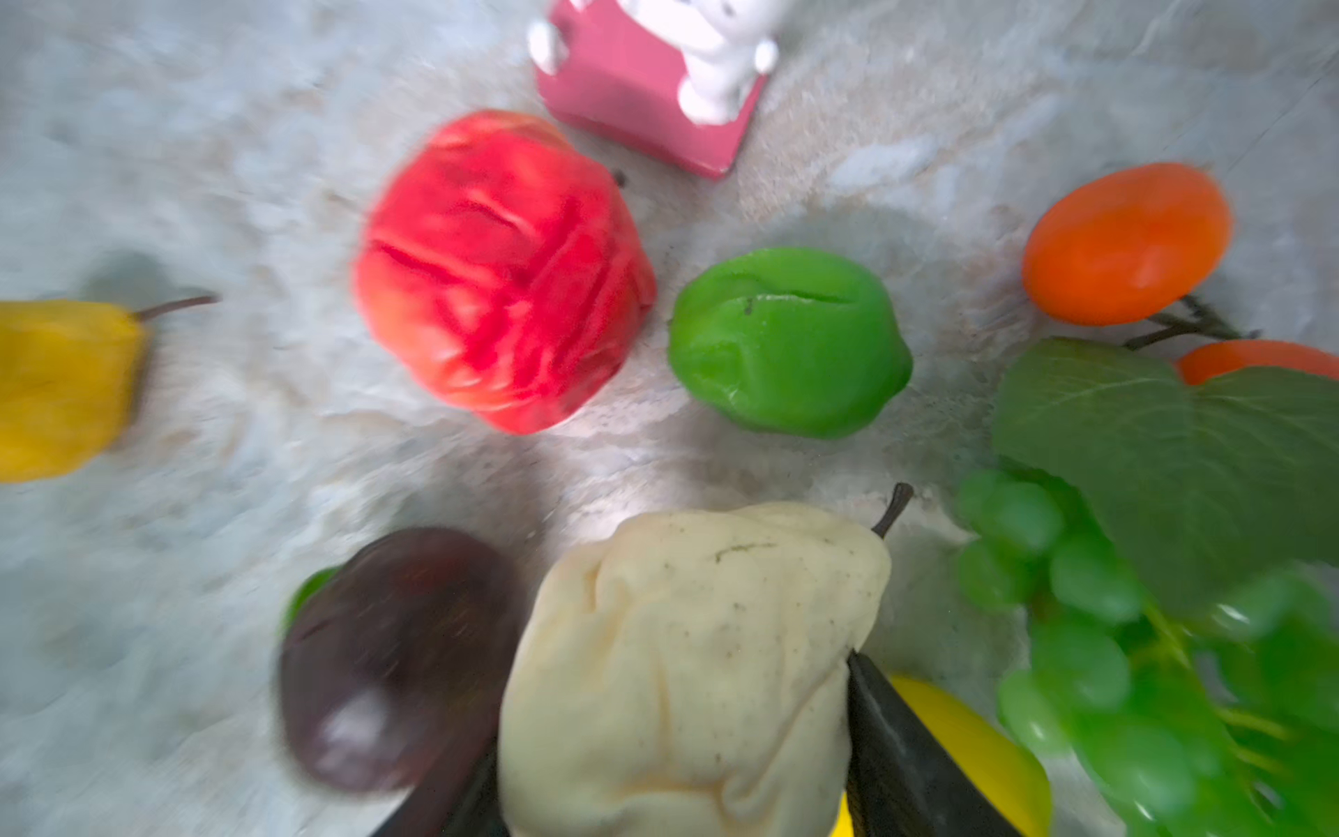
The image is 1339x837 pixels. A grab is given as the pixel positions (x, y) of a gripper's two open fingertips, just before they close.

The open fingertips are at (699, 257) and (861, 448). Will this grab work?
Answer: Yes

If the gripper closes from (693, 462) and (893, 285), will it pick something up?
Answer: Yes

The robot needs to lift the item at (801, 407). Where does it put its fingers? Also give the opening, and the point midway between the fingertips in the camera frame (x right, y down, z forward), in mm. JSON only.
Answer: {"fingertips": [[759, 470], [803, 240]], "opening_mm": 68, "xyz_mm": [29, -17, 145]}

